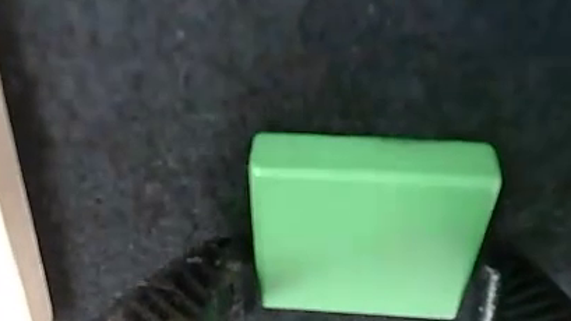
> the green square at 374,225 broader than 0.02m
(Y/N)
Y
> Tell me the distance between the camera and the green square at 374,225.
0.109m
